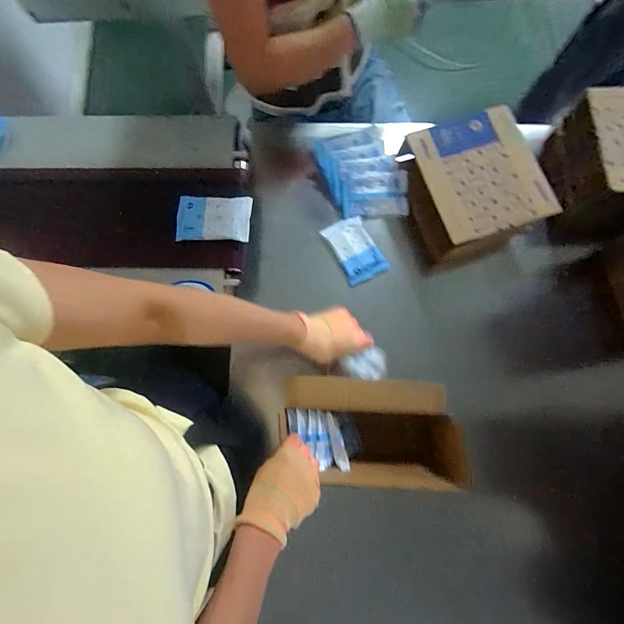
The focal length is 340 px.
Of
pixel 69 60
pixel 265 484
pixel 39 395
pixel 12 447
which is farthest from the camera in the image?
pixel 69 60

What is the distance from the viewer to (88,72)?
1058 mm

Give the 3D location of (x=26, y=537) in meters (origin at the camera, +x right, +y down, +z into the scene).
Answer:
(-0.128, 0.101, 0.151)

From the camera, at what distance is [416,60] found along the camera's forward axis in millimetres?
1457

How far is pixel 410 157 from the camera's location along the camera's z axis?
717 millimetres

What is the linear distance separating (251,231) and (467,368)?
0.584 m

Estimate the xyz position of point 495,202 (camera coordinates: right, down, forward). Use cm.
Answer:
(32.6, -19.4, 59.4)

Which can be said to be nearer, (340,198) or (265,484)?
(265,484)

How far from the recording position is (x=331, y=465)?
50.7 centimetres

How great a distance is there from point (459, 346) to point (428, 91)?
4.604 feet

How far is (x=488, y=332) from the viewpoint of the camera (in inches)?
29.49

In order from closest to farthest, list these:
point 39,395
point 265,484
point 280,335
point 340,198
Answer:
point 39,395
point 265,484
point 280,335
point 340,198

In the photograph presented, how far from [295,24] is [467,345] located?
73.2 centimetres

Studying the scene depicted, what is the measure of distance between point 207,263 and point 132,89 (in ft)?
2.940

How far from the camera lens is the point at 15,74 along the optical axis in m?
1.068

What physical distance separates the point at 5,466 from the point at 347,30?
0.749 meters

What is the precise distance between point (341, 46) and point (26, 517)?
0.743 meters

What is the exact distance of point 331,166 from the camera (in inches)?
27.57

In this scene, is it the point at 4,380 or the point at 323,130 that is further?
the point at 323,130

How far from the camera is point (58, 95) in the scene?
1124 millimetres

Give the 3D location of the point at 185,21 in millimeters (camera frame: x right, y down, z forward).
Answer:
(-354, -810, 940)

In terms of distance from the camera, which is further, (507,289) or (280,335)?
(507,289)

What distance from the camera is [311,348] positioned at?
0.484m
